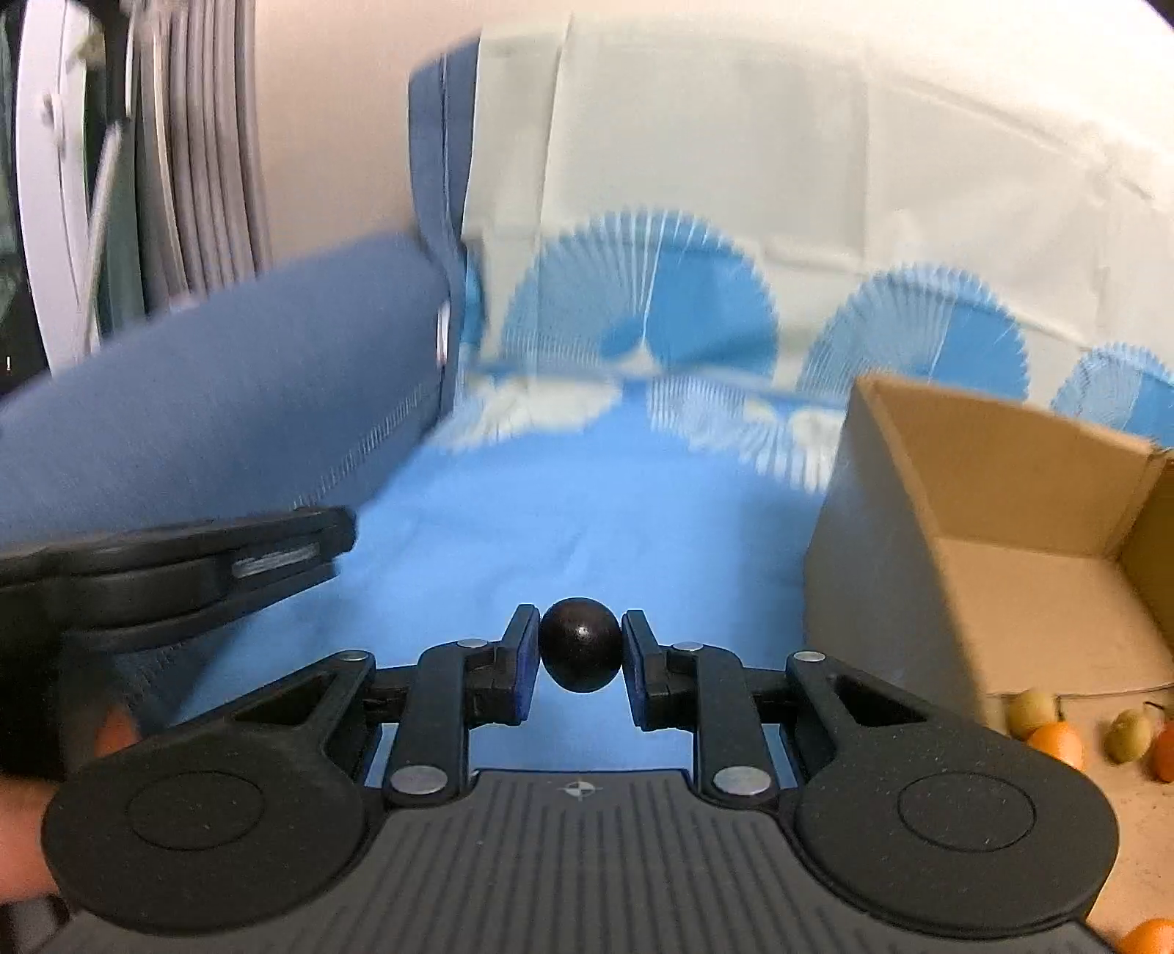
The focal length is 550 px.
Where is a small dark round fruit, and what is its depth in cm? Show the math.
Pixel: (580, 641)
Edge pixels: (580, 597), (580, 692)
Apparent span = 692 - 597 = 95 px
True span ≈ 2.4 cm
Distance = focal length · true span / apparent span = 550 · 2.4 / 95 = 13.9 cm
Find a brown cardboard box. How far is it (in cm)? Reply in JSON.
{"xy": [992, 551], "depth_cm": 29.4}
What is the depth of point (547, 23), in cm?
43.0
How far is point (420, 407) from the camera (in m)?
0.484
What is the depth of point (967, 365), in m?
0.450
